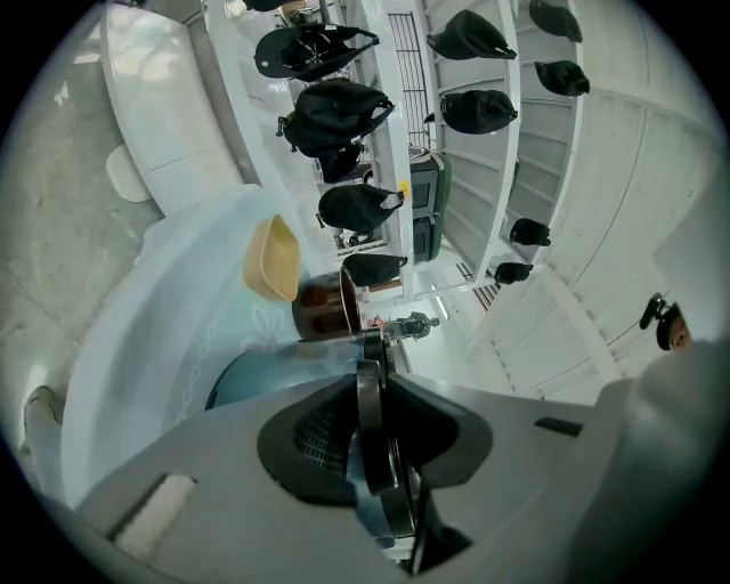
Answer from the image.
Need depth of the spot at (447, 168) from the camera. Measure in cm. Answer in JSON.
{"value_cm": 59.0}
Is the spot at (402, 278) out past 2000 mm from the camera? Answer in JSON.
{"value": false}
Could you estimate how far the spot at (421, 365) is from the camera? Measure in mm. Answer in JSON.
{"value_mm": 4141}
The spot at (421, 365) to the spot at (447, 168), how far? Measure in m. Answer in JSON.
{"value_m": 4.454}
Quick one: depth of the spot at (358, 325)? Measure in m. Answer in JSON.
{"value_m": 0.531}
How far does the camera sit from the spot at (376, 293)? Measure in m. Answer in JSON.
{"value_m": 4.605}
